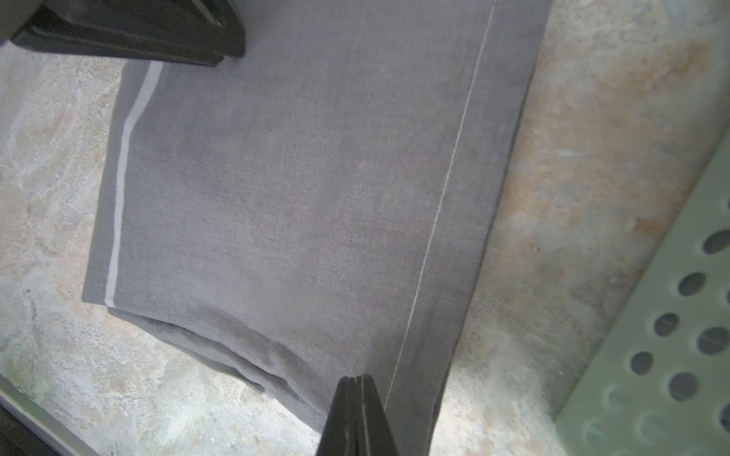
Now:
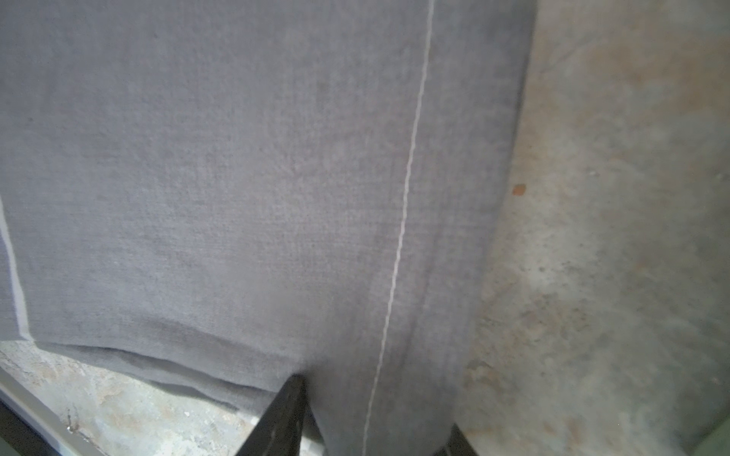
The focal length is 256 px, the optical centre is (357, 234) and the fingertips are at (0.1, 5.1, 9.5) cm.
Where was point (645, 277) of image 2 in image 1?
[509, 310]
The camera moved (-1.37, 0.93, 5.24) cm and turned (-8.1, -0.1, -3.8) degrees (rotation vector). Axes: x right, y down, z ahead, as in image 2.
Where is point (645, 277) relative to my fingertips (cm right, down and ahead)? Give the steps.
Match in image 1: (509, 310)
Lens distortion: small
Without the rotation = (509, 310) rotated by (8.1, 0.1, 3.8) degrees = (500, 282)
Disparity in x = 500 − 645 = -145 px
Pixels from centre = 500 − 357 = 143 px
Depth = (focal length × move right − pixels from centre × move ahead) / disparity = (256 × (-1.37) − 143 × 5.24) / (-145) = (-350.72 − 749.32) / (-145) = -1100.04 / (-145) = 7.6 cm
Right of the camera = (x − centre x) × depth / focal length = (645 − 357) × 7.6 / 256 = 8.5 cm
Down from the camera = (y − centre y) × depth / focal length = (277 − 234) × 7.6 / 256 = 1.3 cm
From the fingertips = (right, down, depth) − fingertips = (8.5, 1.3, 7.6) − (0.1, 5.1, 9.5) = (8.4, -3.8, -1.9) cm
Would the fingertips close on that exact spot? no
